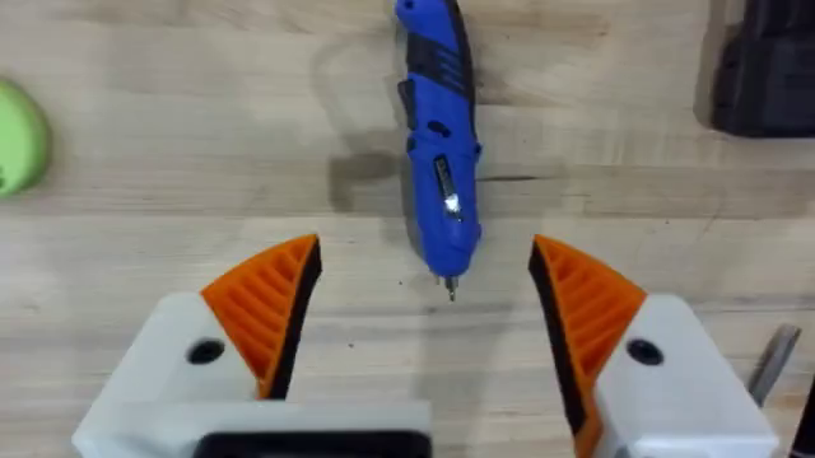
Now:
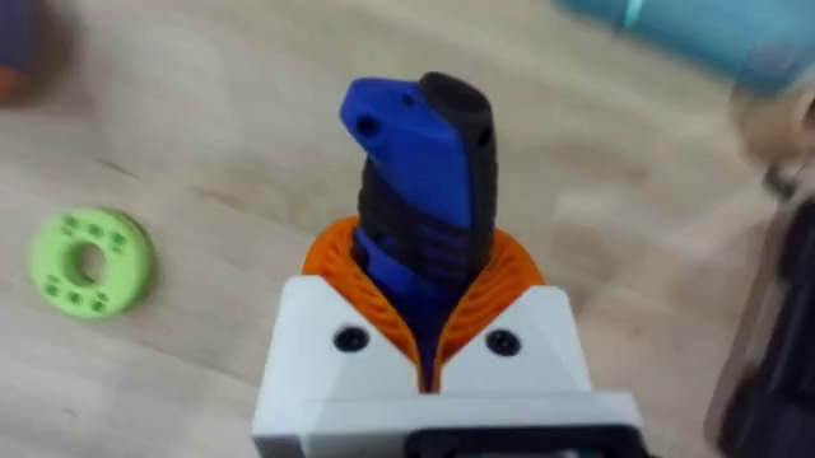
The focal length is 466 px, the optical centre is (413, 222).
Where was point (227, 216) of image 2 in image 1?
[100, 32]
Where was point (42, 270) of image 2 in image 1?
out of view
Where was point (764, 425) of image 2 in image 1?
[755, 79]
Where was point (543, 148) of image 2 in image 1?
out of view
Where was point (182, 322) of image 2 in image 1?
[109, 174]
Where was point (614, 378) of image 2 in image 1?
[593, 85]
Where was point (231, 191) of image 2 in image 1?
out of view
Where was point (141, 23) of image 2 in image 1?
out of view
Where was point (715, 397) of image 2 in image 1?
[700, 72]
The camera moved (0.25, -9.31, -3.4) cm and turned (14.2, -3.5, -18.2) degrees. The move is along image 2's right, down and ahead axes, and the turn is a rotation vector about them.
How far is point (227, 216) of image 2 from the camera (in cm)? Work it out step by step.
Same point in image 1: (100, 32)
Lens distortion: small
With the camera's turn undone = (100, 32) rotated by (-14.2, 3.5, 18.2) degrees = (212, 87)
Disparity in y = 87 - 216 = -129 px
Pixels from centre = 87 - 222 = -135 px
Depth = (focal length * move down - pixels from centre * move ahead) / disparity = (466 * (-9.31) - (-135) * (-3.4)) / (-129) = (-4338.46 - 459) / (-129) = -4797.46 / (-129) = 37.2 cm
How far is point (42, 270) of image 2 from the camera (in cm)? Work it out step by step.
Same point in image 1: out of view, so can't triangulate
Depth by eye: about 35.5 cm
